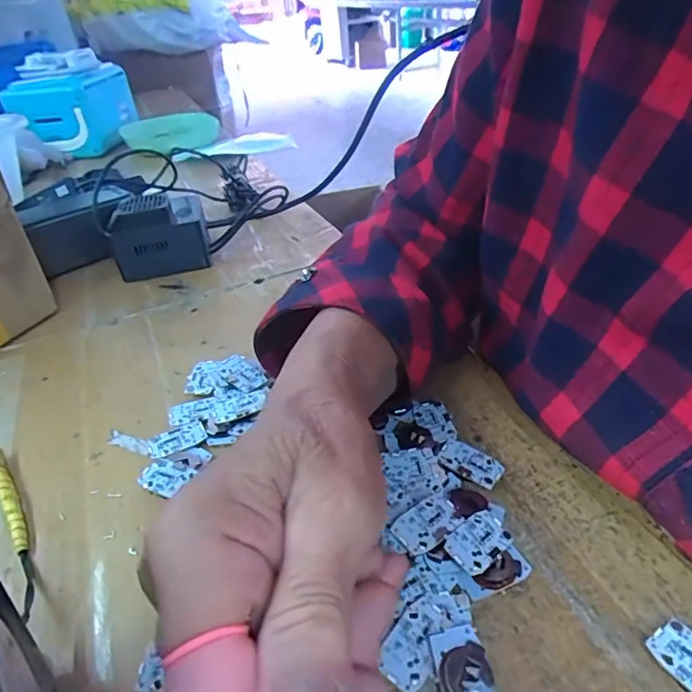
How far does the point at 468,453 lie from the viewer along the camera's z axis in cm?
25.4

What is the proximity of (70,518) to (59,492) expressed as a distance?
0.75 inches

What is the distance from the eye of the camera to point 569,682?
176mm

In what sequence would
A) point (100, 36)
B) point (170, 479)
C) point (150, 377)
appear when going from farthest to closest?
point (100, 36), point (150, 377), point (170, 479)

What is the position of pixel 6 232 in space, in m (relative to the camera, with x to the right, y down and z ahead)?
(-0.233, -0.078, 0.362)

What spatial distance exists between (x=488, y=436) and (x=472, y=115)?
16.7 centimetres

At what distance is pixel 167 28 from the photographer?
1.099 m

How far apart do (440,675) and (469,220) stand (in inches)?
9.05

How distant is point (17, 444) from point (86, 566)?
0.349ft

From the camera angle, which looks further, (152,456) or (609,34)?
(152,456)

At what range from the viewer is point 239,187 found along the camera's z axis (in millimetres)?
564

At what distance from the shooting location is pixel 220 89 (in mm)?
1271

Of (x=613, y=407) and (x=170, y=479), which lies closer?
(x=613, y=407)

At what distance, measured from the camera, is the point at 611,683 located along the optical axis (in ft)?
0.573

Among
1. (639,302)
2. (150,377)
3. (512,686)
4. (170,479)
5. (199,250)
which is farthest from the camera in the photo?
(199,250)

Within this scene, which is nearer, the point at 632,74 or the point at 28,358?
the point at 632,74

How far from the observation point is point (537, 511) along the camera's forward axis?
0.763ft

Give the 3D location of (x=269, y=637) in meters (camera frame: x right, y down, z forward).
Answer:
(-0.018, 0.068, 0.122)

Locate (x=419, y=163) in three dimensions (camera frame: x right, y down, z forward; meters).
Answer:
(0.045, -0.112, 0.319)

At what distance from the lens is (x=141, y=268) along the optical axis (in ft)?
1.445

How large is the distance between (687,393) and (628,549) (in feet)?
0.232

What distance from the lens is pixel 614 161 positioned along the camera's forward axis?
19.0cm

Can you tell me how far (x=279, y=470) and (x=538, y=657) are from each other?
0.399 feet
